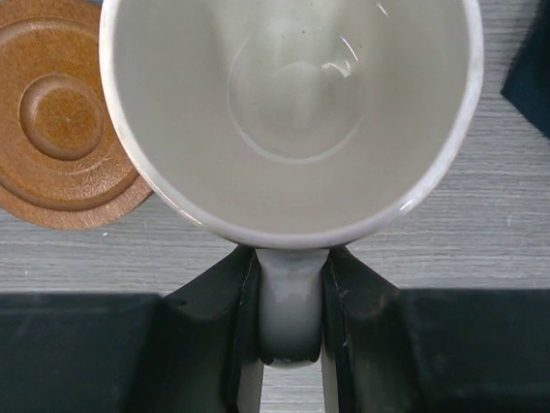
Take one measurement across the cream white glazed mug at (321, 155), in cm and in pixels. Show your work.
Real size ≈ 6.9 cm
Edges: (129, 155), (454, 155)
Size in pixels = 454 - 129 = 325 px
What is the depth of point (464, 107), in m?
0.080
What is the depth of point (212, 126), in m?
0.122
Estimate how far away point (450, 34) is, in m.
0.086
